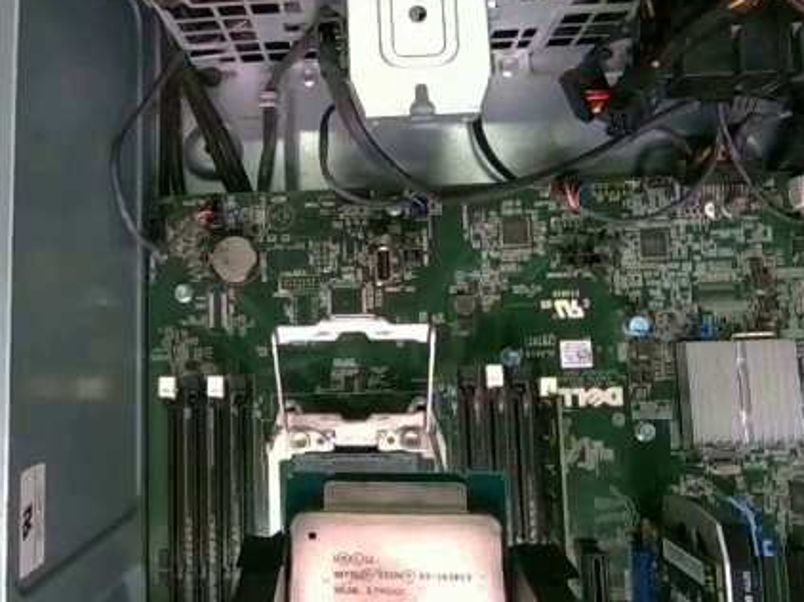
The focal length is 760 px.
1. Pulling the finned heatsink toward the side edge of the photo it's closest to: left or right?
Right
2. Scanning the photo from its left edge to its right, does the centre come after or before the finned heatsink?
Before
3. If the camera may only move in a straight line, which of the finned heatsink or the cpu is the shorter trip to bump?
The cpu
